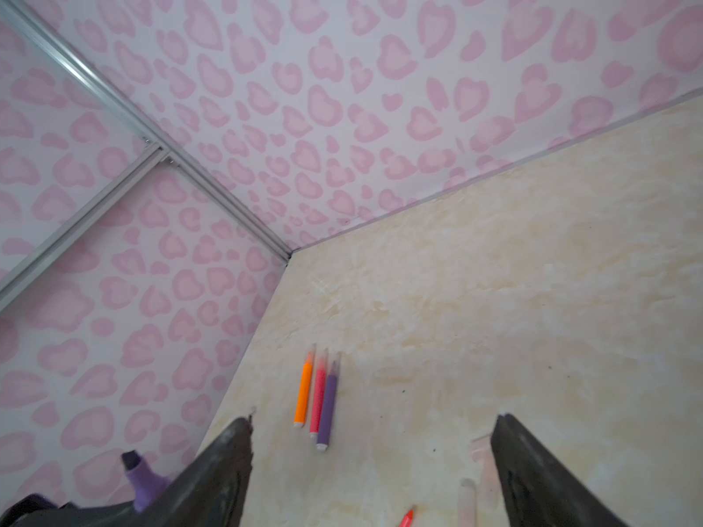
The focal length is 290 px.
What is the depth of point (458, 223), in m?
0.51
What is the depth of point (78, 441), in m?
0.53
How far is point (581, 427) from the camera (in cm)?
26.0
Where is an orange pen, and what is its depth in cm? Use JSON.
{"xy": [310, 354], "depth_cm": 53.9}
